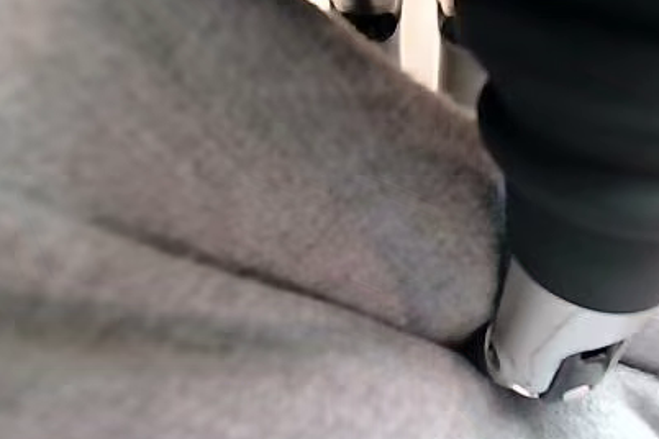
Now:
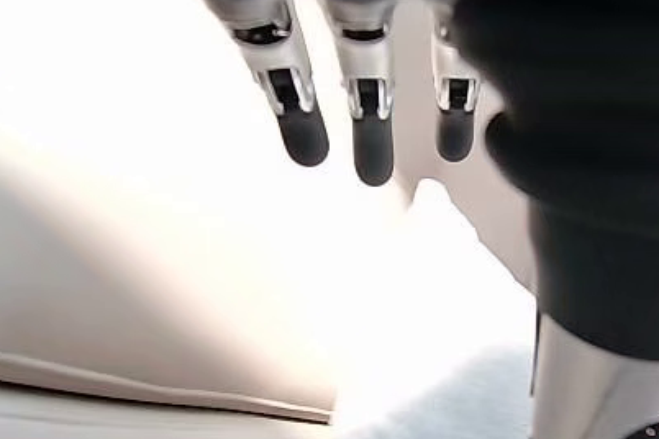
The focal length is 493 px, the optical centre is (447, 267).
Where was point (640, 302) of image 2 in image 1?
on the gripper
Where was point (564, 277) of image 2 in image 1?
on the gripper
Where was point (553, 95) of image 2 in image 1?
on the gripper
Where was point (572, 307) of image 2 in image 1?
on the gripper
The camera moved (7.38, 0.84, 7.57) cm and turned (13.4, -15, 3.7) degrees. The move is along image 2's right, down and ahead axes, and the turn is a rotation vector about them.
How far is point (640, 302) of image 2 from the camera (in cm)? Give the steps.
In image 1: it moves with the camera, so can't triangulate
Estimated depth ≈ 7.3 cm
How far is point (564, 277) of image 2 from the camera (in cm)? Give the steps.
In image 1: it moves with the camera, so can't triangulate
Estimated depth ≈ 7.8 cm
